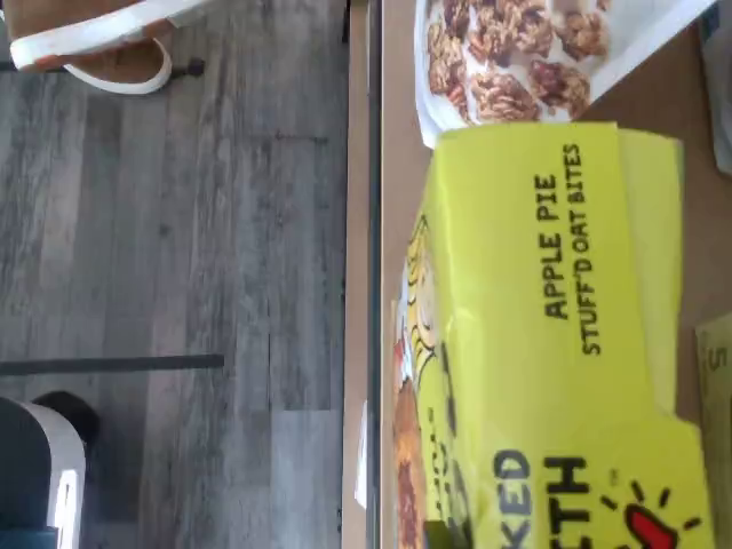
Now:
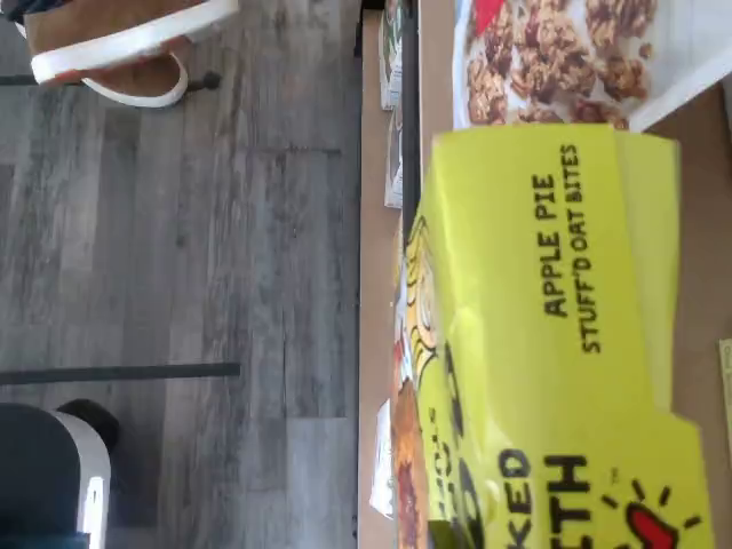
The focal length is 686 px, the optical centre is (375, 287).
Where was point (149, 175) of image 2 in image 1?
[132, 163]
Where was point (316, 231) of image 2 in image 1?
[302, 221]
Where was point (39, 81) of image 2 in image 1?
[18, 67]
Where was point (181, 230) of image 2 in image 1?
[164, 219]
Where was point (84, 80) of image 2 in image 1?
[65, 66]
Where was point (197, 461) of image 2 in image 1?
[179, 454]
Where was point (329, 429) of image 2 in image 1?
[315, 422]
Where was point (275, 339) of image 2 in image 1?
[259, 330]
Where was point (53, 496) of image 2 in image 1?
[22, 490]
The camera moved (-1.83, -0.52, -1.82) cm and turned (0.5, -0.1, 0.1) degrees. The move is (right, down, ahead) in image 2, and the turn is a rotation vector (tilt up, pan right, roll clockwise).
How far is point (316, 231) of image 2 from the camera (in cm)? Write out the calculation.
Same point in image 1: (302, 221)
Lens distortion: small
With the camera's turn undone = (302, 221) rotated by (-0.5, 0.1, -0.1) degrees = (303, 227)
Parallax in x = 303 - 316 = -13 px
Pixels from centre = 303 - 375 = -72 px
Depth = (focal length * move right - pixels from centre * move ahead) / parallax = (686 * (-1.83) - (-72) * (-1.82)) / (-13) = (-1255.38 - 131.04) / (-13) = -1386.42 / (-13) = 106.6 cm
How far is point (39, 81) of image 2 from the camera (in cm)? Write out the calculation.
Same point in image 1: (18, 67)
Lens distortion: small
With the camera's turn undone = (18, 67) rotated by (-0.5, 0.1, -0.1) degrees = (20, 74)
Parallax in x = 20 - 39 = -19 px
Pixels from centre = 20 - 375 = -355 px
Depth = (focal length * move right - pixels from centre * move ahead) / parallax = (686 * (-1.83) - (-355) * (-1.82)) / (-19) = (-1255.38 - 646.1) / (-19) = -1901.48 / (-19) = 100.1 cm
